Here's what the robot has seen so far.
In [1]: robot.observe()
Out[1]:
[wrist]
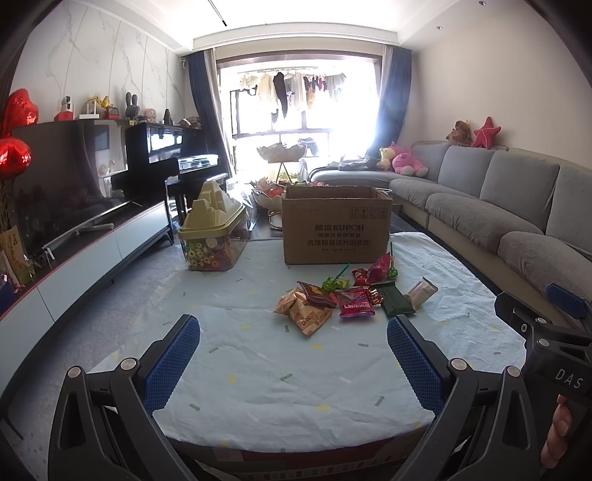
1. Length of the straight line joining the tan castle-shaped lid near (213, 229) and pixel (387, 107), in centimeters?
302.2 centimetres
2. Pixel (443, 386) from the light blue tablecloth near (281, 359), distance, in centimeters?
24.7 centimetres
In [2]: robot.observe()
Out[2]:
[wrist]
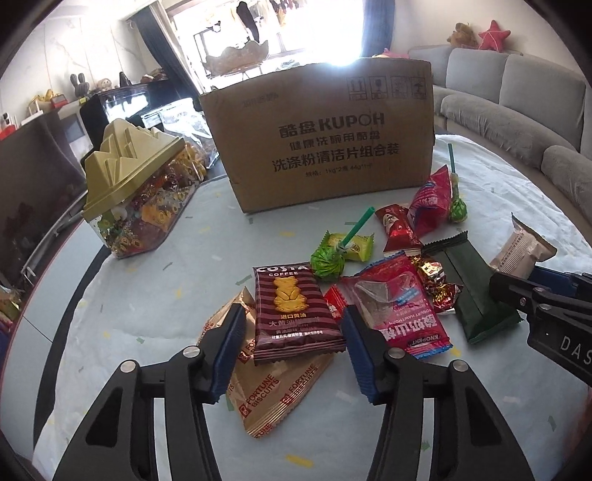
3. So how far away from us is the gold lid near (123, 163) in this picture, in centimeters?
21.7 centimetres
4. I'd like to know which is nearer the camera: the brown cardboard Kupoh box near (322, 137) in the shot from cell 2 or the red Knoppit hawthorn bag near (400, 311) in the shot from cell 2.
the red Knoppit hawthorn bag
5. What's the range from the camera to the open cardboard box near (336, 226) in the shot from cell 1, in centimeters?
46.1 centimetres
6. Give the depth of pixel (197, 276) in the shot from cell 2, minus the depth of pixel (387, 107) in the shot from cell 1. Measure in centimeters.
-217.1 centimetres
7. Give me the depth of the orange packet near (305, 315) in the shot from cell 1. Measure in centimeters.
31.5 centimetres
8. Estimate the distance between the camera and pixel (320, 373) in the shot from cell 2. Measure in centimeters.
11.7 centimetres
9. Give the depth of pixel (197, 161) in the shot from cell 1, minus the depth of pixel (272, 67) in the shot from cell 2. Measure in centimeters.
-112.7 centimetres
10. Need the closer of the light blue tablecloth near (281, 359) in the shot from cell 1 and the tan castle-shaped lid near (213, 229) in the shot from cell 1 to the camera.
the light blue tablecloth
